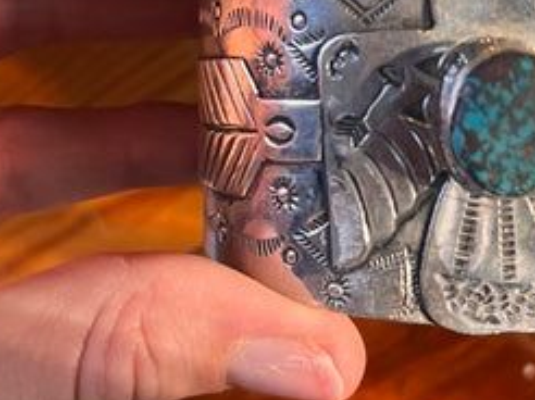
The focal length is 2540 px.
Query: Please estimate how far the silver cuff bracelet at (453,122) lies from the turquoise stone at (509,125). Use cm.
Result: Roughly 0.7 cm in a straight line.
Query: distance from camera to the turquoise stone? Use cm.
Result: 30.6 cm, roughly.
Query: What's the z-distance of the silver cuff bracelet from the camera? Use cm.
Result: Its depth is about 30.9 cm.
